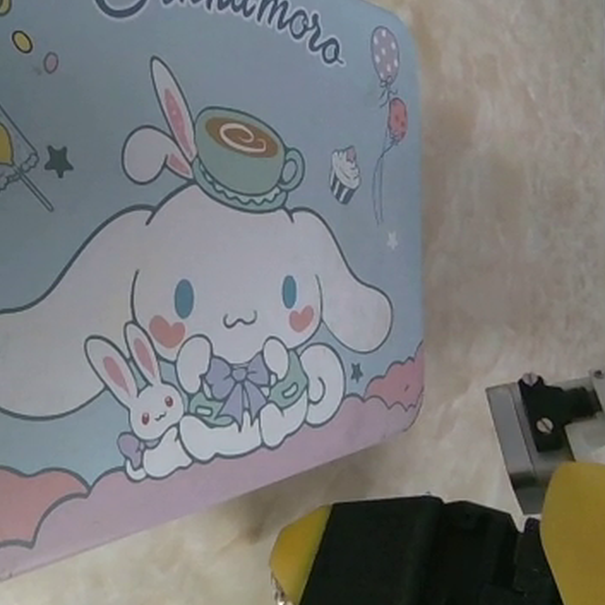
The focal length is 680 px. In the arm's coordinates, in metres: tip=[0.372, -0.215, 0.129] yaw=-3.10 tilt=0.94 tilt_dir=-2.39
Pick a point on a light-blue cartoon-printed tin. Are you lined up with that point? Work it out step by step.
Light-blue cartoon-printed tin: pixel (81, 184)
Going straight down, the gripper lands at: (53, 450)
Error right in the picture: about 0.003 m
Error up in the picture: about 0.049 m
Picture right, in the arm's axes = (cos(yaw), sin(yaw)) = (cos(-3.10), sin(-3.10)) = (-0.999, -0.042)
Picture up, in the arm's axes = (-sin(yaw), cos(yaw)) = (0.042, -0.999)
Move = error right * picture right + error up * picture up = 0.003 * (-0.999, -0.042) + 0.049 * (0.042, -0.999) = (-0.001, -0.049) m
Target = tip + move = (0.372, -0.215) + (-0.001, -0.049) = (0.371, -0.264) m
Distance to move = sqrt((-0.001)^2 + (-0.049)^2) = 0.049 m
Lined up (within 0.02 m)? 0.049 >= 0.02, so no
